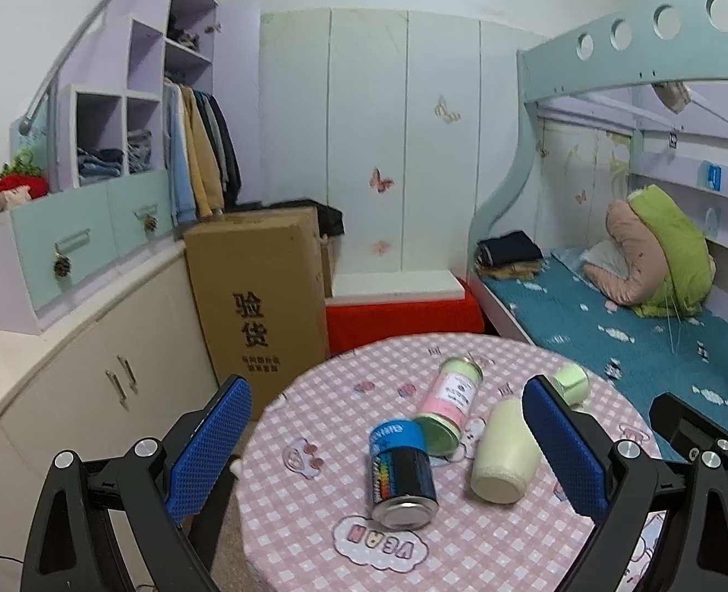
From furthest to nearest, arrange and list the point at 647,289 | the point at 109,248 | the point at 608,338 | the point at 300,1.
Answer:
1. the point at 300,1
2. the point at 647,289
3. the point at 608,338
4. the point at 109,248

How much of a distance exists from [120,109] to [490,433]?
1252 mm

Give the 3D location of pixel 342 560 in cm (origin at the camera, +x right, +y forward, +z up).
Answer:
(-2.6, 25.7, -25.8)

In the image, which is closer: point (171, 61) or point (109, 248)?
point (109, 248)

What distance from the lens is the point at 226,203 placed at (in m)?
1.502

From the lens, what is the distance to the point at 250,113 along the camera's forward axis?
4.779 feet

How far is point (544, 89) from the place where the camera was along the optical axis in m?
1.215

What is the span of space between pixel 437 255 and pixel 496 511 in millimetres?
1659

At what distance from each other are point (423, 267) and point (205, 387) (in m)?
1.290

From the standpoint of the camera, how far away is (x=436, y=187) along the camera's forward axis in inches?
67.15

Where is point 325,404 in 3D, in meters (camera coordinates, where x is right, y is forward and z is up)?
(-0.058, 0.482, -0.160)

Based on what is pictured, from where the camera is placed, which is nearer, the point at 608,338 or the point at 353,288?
the point at 608,338

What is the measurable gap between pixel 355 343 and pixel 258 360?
496mm

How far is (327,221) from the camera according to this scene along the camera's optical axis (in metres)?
1.550

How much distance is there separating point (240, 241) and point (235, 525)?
3.216 ft

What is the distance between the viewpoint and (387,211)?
175.7cm

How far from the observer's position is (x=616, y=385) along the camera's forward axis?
808 mm

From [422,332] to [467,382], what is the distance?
3.855 ft

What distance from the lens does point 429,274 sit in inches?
71.23

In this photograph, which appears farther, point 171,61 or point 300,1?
point 300,1

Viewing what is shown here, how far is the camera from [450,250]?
185.1cm

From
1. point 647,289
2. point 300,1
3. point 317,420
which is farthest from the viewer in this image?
point 300,1

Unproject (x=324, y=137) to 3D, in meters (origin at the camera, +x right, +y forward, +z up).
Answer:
(-0.209, 1.585, 0.799)
